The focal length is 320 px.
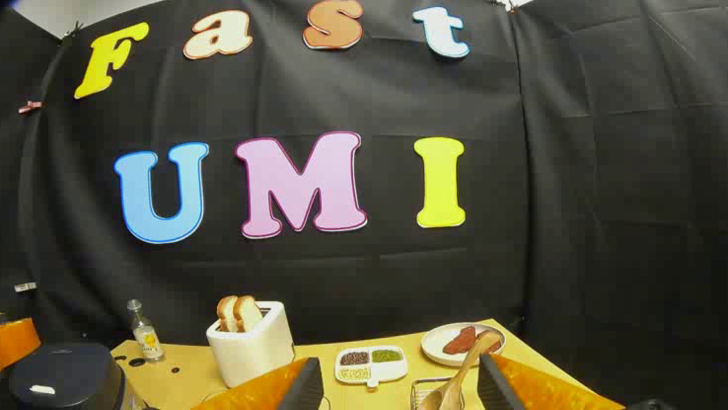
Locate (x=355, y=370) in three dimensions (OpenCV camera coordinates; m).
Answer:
(-0.027, 0.398, 0.587)

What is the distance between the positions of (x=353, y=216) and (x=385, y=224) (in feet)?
0.32

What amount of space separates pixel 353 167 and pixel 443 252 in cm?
40.8

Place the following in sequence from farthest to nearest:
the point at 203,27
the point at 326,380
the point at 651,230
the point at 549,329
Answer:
the point at 549,329 → the point at 203,27 → the point at 651,230 → the point at 326,380

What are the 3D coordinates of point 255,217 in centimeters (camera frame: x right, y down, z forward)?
(-29.4, 3.7, 82.0)

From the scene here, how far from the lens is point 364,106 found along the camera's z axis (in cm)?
92.1

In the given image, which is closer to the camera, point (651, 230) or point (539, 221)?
point (651, 230)

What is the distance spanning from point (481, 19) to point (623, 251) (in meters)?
1.24

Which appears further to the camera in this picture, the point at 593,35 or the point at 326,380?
the point at 593,35

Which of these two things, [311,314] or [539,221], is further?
[539,221]

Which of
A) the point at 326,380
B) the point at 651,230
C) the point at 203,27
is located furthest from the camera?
the point at 203,27

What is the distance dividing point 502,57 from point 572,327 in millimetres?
1262

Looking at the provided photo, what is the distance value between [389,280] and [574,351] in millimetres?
750

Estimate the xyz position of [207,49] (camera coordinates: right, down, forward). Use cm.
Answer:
(-50.8, -55.5, 79.0)

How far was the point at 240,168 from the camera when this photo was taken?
2.691 feet

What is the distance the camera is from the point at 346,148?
2.933 feet

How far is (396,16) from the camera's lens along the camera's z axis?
0.98 meters

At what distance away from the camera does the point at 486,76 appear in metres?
1.08

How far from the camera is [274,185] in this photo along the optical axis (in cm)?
83.3

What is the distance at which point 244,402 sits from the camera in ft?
0.30

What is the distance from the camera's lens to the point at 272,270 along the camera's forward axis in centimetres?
82.9

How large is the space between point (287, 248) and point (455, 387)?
603 mm

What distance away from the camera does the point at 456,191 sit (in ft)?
3.24
